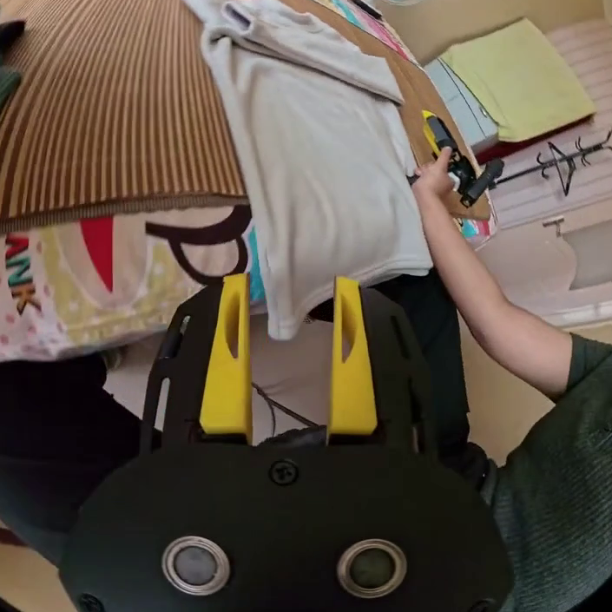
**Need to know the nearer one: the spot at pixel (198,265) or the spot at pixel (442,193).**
The spot at pixel (198,265).

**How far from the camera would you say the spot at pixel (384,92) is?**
0.533 meters.

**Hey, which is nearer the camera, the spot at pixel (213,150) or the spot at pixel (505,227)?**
The spot at pixel (213,150).

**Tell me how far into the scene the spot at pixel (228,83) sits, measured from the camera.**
0.277 meters.

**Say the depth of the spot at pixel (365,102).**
0.501 meters.

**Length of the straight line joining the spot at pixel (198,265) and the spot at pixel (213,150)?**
0.160 meters.

